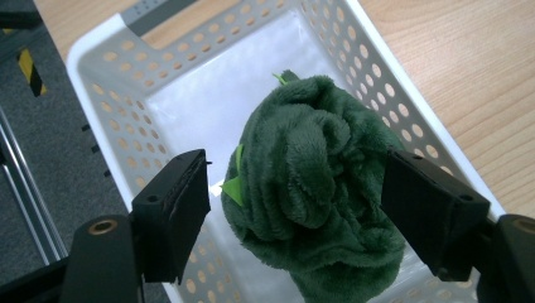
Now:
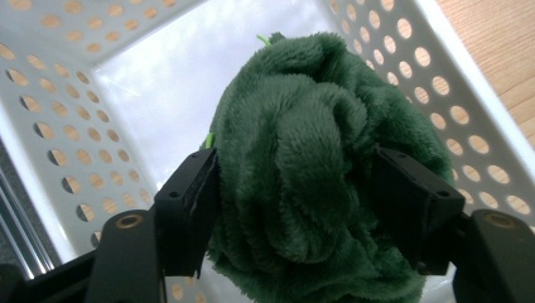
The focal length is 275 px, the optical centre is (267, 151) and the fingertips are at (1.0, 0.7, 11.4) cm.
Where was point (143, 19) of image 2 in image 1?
[185, 61]
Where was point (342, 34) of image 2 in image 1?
[336, 72]
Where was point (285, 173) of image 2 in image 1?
[291, 164]
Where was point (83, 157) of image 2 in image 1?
[146, 163]
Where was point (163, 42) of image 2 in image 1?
[200, 77]
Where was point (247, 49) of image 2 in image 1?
[264, 82]
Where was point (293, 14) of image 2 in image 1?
[299, 55]
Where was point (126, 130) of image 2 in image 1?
[170, 145]
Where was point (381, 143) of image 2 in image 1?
[363, 151]
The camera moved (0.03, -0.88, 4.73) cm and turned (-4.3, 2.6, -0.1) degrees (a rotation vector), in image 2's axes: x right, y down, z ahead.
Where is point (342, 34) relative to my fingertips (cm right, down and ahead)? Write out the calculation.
Match in image 1: (336, 72)
Lens distortion: small, but the point shifts too little to triangulate reliably
Depth ~ 16.9 cm
Right of the camera = (x - centre x) * depth / focal length = (342 - 267) * 16.9 / 275 = 4.6 cm
Down from the camera = (y - centre y) * depth / focal length = (34 - 151) * 16.9 / 275 = -7.2 cm
From the fingertips = (right, down, depth) - fingertips = (4.6, -7.2, 16.9) - (1.0, 0.7, 11.4) = (3.6, -7.9, 5.5) cm
Between the fingers? no
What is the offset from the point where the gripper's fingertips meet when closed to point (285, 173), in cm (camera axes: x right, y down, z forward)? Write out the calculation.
Match in image 1: (291, 164)
Lens distortion: small
Corrected for the turn = (291, 164) rotated by (4.3, -2.6, 0.1) degrees = (278, 143)
Shift in y = 143 - 173 = -30 px
Pixels from centre = 143 - 151 = -8 px
Depth = (focal length * move down - pixels from centre * move ahead) / shift = (275 * (-0.88) - (-8) * 4.73) / (-30) = (-242 - (-37.84)) / (-30) = -204.16 / (-30) = 6.8 cm
Right of the camera = (x - centre x) * depth / focal length = (285 - 267) * 6.8 / 275 = 0.4 cm
Down from the camera = (y - centre y) * depth / focal length = (173 - 151) * 6.8 / 275 = 0.5 cm
From the fingertips = (right, down, depth) - fingertips = (0.4, 0.5, 6.8) - (1.0, 0.7, 11.4) = (-0.6, -0.2, -4.6) cm
Between the fingers? maybe
